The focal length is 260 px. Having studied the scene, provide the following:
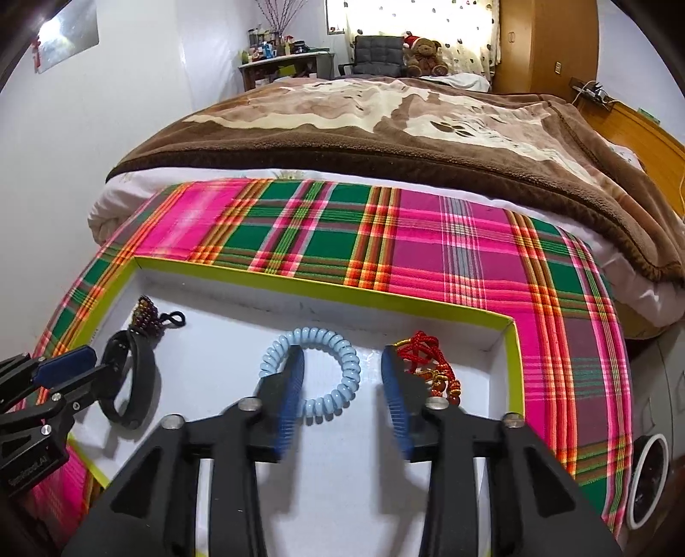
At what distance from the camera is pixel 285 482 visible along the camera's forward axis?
10.1cm

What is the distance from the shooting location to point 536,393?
0.117 m

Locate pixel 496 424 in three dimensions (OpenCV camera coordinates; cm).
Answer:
(5.1, 4.5, 6.6)

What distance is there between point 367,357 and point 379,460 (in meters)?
0.057

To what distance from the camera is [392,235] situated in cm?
20.6

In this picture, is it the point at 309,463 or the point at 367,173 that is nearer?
the point at 309,463

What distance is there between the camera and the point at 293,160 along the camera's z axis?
37.9cm

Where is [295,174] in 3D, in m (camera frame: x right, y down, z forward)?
(-0.069, -0.174, 0.377)

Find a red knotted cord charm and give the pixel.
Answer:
(417, 347)

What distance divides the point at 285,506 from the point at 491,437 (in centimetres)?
9.9

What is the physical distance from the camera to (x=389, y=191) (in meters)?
0.245

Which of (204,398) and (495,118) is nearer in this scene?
(204,398)

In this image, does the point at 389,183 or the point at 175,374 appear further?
the point at 389,183

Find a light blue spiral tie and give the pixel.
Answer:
(338, 342)

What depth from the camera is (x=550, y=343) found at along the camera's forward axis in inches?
5.28

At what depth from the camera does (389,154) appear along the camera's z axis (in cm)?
34.5

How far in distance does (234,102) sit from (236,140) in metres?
0.553

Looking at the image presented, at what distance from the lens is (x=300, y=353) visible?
0.395 feet

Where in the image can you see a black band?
(141, 377)

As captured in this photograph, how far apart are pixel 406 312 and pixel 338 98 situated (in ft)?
3.011
